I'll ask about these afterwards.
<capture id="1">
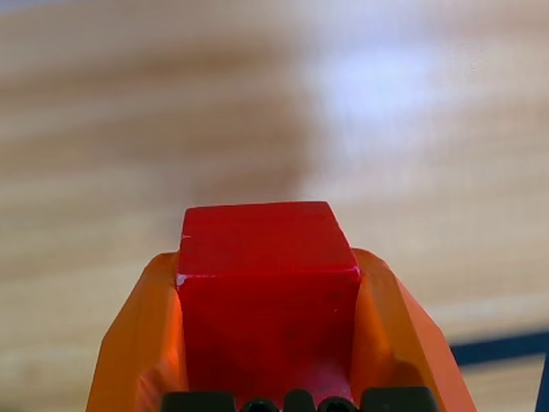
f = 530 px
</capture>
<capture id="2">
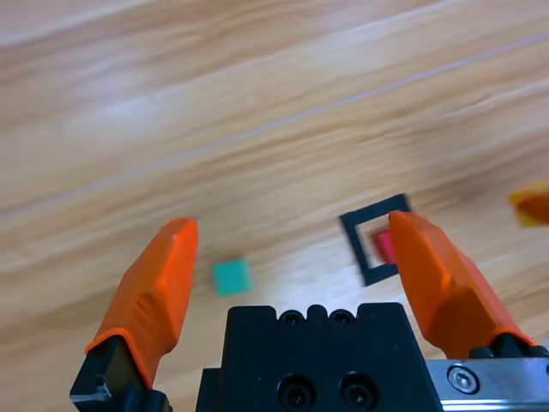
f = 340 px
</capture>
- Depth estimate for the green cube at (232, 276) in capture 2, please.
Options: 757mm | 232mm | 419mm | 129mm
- 419mm
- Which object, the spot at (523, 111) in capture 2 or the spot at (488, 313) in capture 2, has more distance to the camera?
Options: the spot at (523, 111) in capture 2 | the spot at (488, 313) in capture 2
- the spot at (523, 111) in capture 2
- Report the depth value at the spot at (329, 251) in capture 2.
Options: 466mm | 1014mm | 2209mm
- 466mm
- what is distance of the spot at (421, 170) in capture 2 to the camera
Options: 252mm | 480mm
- 480mm
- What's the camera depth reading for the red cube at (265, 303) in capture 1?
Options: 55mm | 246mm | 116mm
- 116mm
